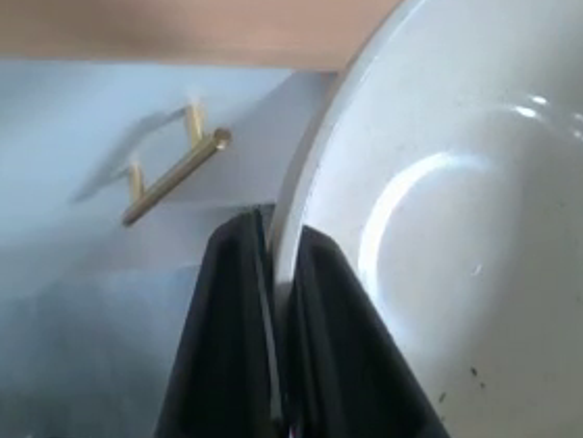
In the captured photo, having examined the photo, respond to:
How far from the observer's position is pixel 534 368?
174mm

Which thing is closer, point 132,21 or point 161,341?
point 132,21

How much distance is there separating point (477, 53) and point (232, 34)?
0.130 metres

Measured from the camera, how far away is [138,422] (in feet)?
3.191

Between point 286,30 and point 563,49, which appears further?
point 286,30

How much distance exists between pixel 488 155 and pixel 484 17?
3.9 cm

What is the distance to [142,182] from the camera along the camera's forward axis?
1.451ft

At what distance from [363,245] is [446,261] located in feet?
0.075

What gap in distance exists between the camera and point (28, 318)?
0.909m

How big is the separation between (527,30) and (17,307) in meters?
0.885

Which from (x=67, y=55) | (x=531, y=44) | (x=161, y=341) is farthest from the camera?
(x=161, y=341)

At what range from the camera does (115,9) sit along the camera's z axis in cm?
23.1

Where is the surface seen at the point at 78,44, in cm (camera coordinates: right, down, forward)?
(-7.0, -5.6, 21.9)

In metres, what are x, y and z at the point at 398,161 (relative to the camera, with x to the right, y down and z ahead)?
(0.024, -0.013, 0.159)

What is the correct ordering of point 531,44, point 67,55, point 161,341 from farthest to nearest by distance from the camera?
point 161,341 → point 67,55 → point 531,44

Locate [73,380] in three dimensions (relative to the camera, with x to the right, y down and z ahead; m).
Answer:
(-0.311, 0.230, 0.930)

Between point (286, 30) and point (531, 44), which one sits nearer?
point (531, 44)

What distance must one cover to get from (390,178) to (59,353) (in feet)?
2.840

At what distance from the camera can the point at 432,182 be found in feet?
0.544

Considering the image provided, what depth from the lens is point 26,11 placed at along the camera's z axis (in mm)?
211

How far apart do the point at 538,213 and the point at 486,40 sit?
0.163ft

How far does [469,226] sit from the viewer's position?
0.171m

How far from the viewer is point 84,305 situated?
0.956 meters
